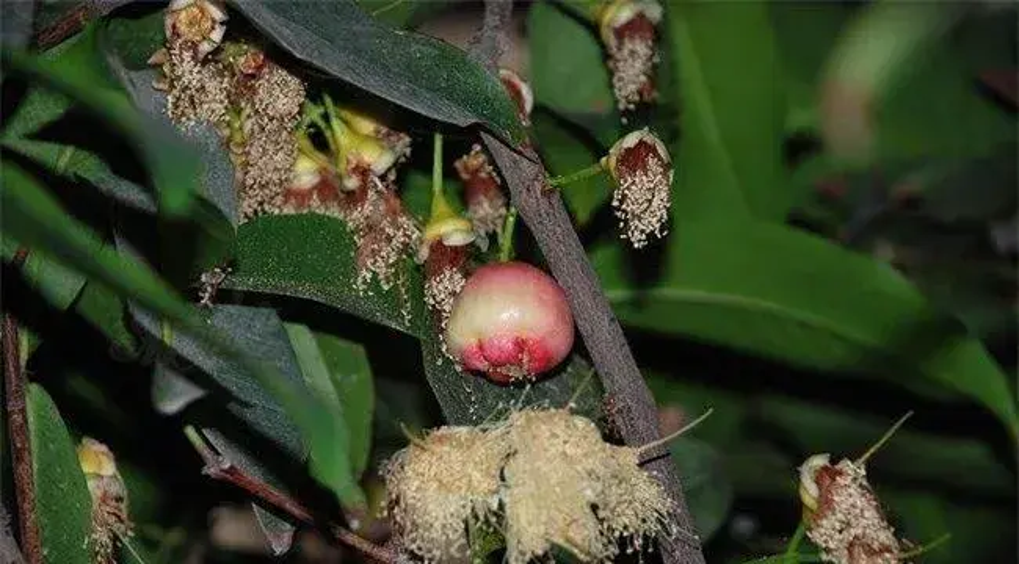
Input: What distance is the withered bloom at (640,185) from the camera at?
1) 30.7 cm 2) 61.6 cm
Output: 2)
Input: What's the camera depth reading for the spot at (340,249)?
1) 24.2 cm 2) 102.7 cm 3) 63.4 cm 4) 39.2 cm
Output: 3)
Input: What's the camera-distance offset of the spot at (830,430) beyond the green leaf at (392,307)?
1) 13.5 cm 2) 22.7 cm
Output: 2)
Input: Quick one: how much further out is the spot at (853,406) than the spot at (97,398)?
1) 16.1 cm 2) 27.7 cm
Output: 1)
Input: What distance separates the pink fruit at (510,323) from the camera?
1) 26.2 cm 2) 60.0 cm 3) 39.6 cm 4) 90.7 cm
Output: 2)
Input: Is it more than 100 cm from the camera to the dried flower at (270,140)?
1) No 2) Yes
Output: 1)
